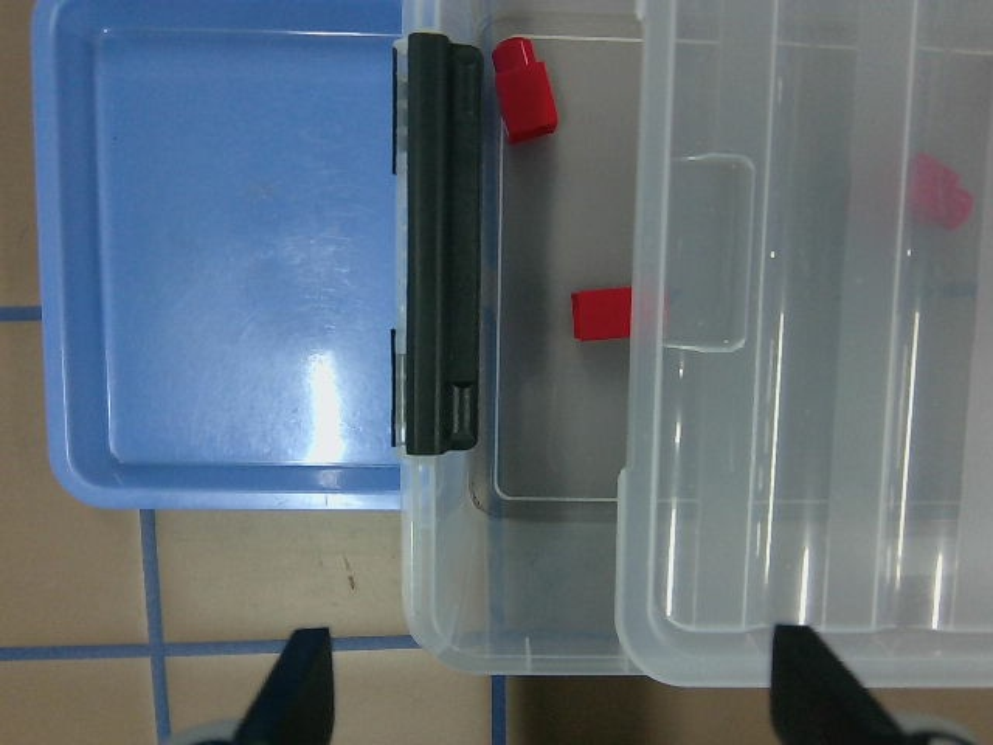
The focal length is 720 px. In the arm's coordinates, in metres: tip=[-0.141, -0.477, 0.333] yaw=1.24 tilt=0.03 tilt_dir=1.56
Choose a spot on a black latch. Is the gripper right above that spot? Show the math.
Black latch: pixel (436, 250)
Where the gripper would land: (507, 412)
Offset right in the image ≈ -0.035 m
Offset up in the image ≈ 0.097 m
Image right, in the arm's axes = (cos(yaw), sin(yaw)) = (cos(1.24), sin(1.24)) = (0.325, 0.946)
Image up, in the arm's axes = (-sin(yaw), cos(yaw)) = (-0.946, 0.325)
Move = offset right × image right + offset up × image up = -0.035 × (0.325, 0.946) + 0.097 × (-0.946, 0.325) = (-0.103, -0.002) m
Target = tip + move = (-0.141, -0.477) + (-0.103, -0.002) = (-0.244, -0.479) m
Distance to move = √((-0.103)² + (-0.002)²) = 0.103 m
Lined up (within 0.02 m)? 0.103 ≥ 0.02, so no
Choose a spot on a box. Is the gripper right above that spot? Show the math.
Box: pixel (449, 612)
Where the gripper would land: (507, 412)
Offset right in the image ≈ -0.033 m
Offset up in the image ≈ -0.071 m
Image right, in the arm's axes = (cos(yaw), sin(yaw)) = (cos(1.24), sin(1.24)) = (0.325, 0.946)
Image up, in the arm's axes = (-sin(yaw), cos(yaw)) = (-0.946, 0.325)
Move = offset right × image right + offset up × image up = -0.033 × (0.325, 0.946) + (-0.071) × (-0.946, 0.325) = (0.056, -0.054) m
Target = tip + move = (-0.141, -0.477) + (0.056, -0.054) = (-0.085, -0.531) m
Distance to move = √(0.056² + (-0.054)²) = 0.078 m
Lined up (within 0.02 m)? 0.078 ≥ 0.02, so no
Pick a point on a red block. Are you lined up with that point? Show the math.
Red block: pixel (528, 89)
Where the gripper would land: (507, 412)
Offset right in the image ≈ 0.014 m
Offset up in the image ≈ 0.203 m
Image right, in the arm's axes = (cos(yaw), sin(yaw)) = (cos(1.24), sin(1.24)) = (0.325, 0.946)
Image up, in the arm's axes = (-sin(yaw), cos(yaw)) = (-0.946, 0.325)
Move = offset right × image right + offset up × image up = 0.014 × (0.325, 0.946) + 0.203 × (-0.946, 0.325) = (-0.187, 0.079) m
Target = tip + move = (-0.141, -0.477) + (-0.187, 0.079) = (-0.328, -0.398) m
Distance to move = √((-0.187)² + 0.079²) = 0.203 m
Lined up (within 0.02 m)? 0.203 ≥ 0.02, so no
